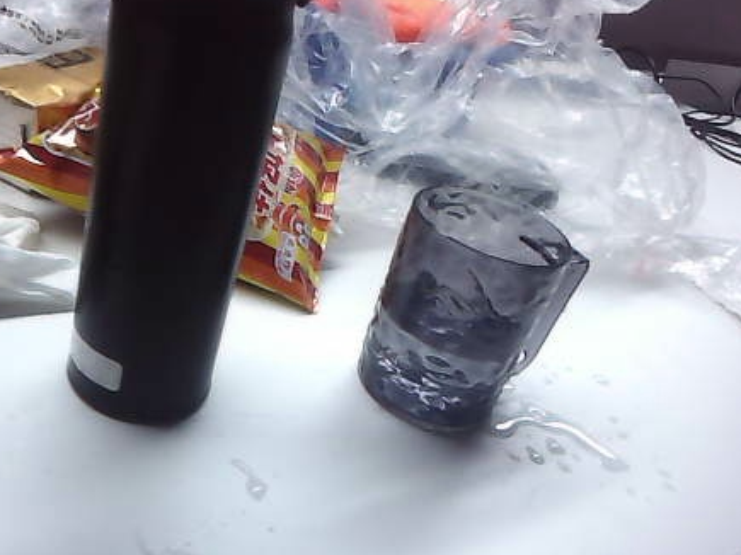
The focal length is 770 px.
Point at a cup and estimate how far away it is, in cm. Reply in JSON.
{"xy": [482, 278], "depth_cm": 33.1}
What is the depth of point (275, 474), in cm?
32.4
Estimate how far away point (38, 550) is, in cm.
26.6
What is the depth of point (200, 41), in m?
0.245
